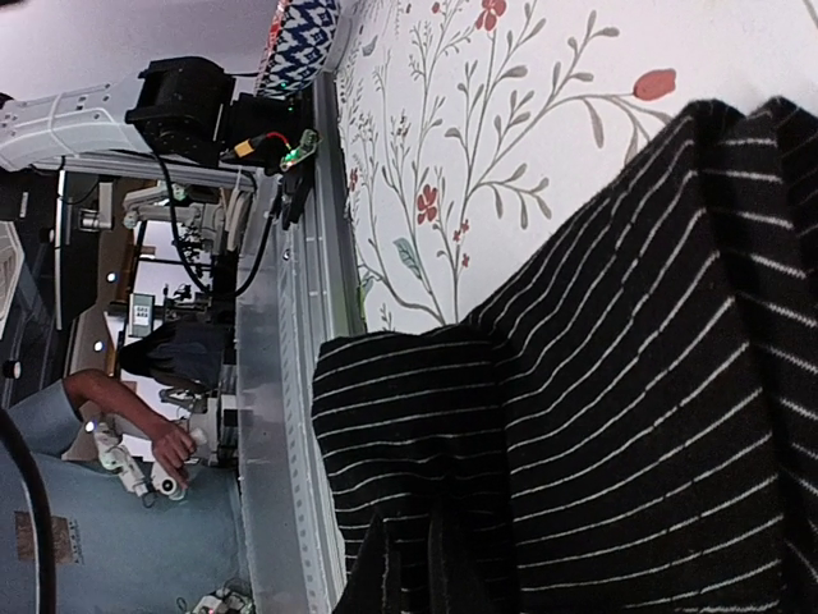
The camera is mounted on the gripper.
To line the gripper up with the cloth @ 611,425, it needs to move three centimetres to the right.
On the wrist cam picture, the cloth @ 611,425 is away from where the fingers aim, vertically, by four centimetres up.
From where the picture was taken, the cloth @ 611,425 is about six centimetres away.
